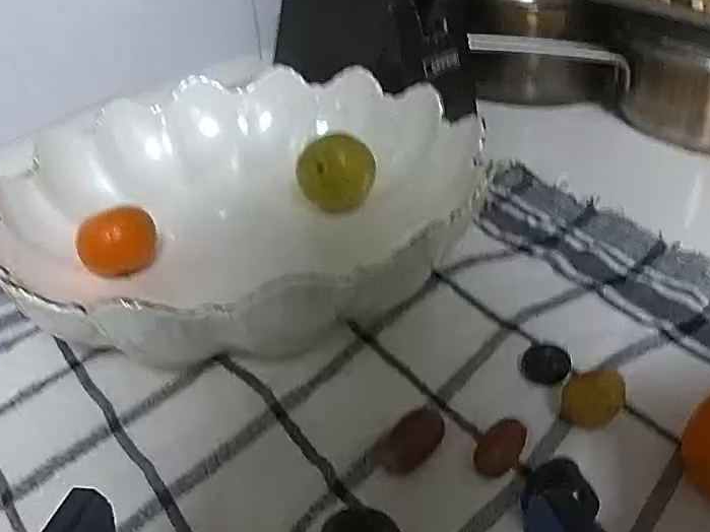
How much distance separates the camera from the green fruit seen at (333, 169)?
35.9 centimetres
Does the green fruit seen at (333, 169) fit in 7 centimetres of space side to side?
Yes
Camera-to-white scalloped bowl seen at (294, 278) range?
22.3 centimetres
